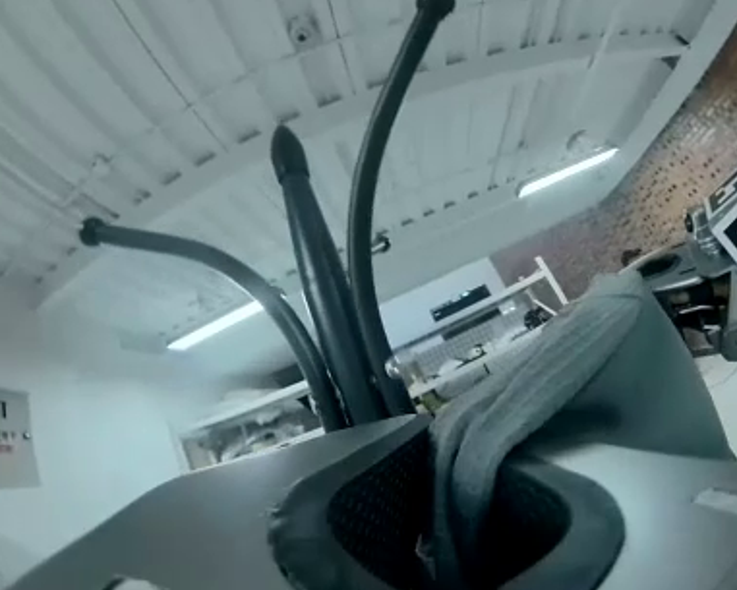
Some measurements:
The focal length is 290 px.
By my estimate, the spot at pixel (542,252) is 5.21m from the camera.
The spot at pixel (206,453) lies at roughly 2.76m from the camera.
The spot at pixel (529,314) sits 2.51m from the camera.
From where the picture was taken, the spot at pixel (397,225) is about 2.76m away.
